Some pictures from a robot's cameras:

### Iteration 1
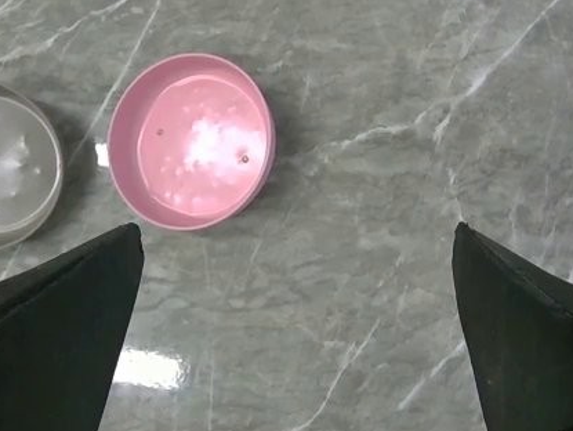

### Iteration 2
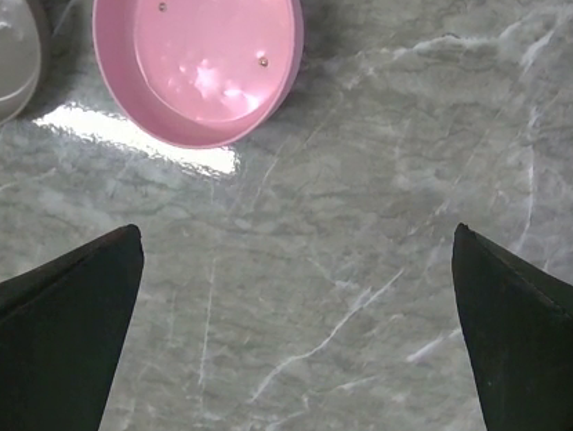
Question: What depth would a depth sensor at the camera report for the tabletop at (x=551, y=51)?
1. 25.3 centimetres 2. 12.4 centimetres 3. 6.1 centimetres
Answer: 1.

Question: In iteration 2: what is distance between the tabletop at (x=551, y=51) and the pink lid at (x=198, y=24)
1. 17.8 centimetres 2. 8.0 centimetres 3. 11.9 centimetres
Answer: 1.

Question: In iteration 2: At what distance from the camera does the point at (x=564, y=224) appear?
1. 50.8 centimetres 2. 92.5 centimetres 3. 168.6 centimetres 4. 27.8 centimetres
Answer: 4.

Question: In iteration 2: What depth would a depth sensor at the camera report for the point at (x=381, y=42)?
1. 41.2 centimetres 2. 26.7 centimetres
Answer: 2.

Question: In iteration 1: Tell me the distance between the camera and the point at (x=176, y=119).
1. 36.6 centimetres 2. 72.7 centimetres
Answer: 1.

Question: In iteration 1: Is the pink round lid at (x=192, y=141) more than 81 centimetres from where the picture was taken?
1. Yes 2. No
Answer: 2.

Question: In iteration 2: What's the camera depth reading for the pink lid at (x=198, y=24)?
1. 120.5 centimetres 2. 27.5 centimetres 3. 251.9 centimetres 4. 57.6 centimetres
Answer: 2.

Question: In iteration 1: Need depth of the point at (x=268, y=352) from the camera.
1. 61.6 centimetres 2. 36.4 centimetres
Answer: 2.

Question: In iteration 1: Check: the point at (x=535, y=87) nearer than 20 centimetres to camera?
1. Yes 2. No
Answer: 2.

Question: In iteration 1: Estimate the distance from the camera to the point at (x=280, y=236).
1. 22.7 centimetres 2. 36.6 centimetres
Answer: 2.

